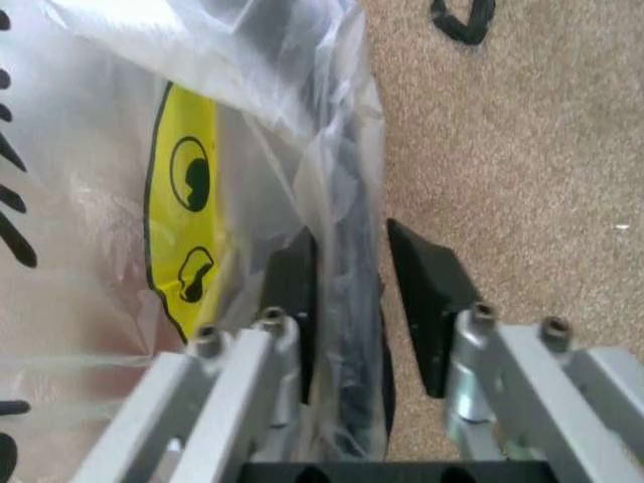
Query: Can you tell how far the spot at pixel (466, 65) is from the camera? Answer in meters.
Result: 0.331m
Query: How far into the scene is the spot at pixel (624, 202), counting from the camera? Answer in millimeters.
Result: 281mm
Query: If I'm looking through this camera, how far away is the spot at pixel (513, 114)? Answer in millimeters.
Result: 314mm
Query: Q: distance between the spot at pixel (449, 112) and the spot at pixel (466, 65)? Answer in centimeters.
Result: 4.0cm
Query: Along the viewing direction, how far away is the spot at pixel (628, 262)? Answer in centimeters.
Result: 27.6cm
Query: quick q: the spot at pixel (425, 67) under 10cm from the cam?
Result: No
